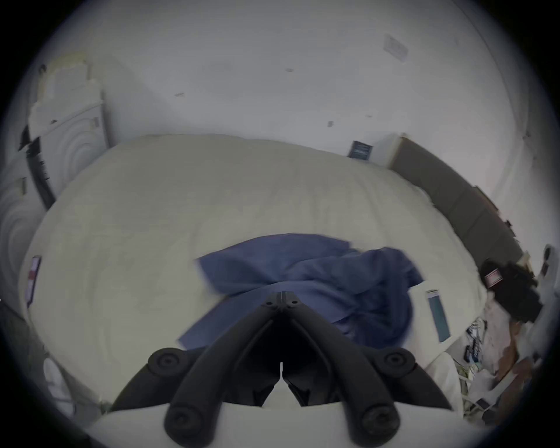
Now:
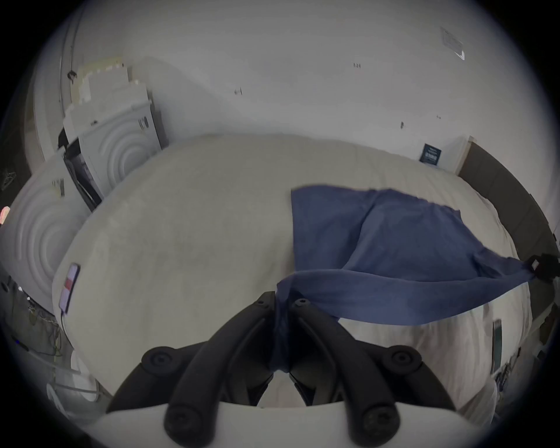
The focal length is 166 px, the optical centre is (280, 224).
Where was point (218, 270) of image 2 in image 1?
[142, 243]
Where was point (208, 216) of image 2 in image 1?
[139, 204]
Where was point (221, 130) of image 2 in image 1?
[162, 131]
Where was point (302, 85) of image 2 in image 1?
[238, 89]
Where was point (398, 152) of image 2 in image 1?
[326, 148]
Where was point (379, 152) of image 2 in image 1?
[305, 149]
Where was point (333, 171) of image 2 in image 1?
[250, 165]
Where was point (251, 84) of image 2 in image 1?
[192, 87]
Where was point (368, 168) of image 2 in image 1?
[285, 162]
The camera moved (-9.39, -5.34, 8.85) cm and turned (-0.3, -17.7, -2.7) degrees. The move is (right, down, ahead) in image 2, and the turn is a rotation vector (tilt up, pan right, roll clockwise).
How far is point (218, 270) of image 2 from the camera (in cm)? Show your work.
Same point in image 1: (142, 243)
Lens distortion: too large to triangulate
Estimated depth ~ 27.2 cm
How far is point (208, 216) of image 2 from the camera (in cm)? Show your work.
Same point in image 1: (139, 204)
Lens distortion: too large to triangulate
Estimated depth ~ 36.3 cm
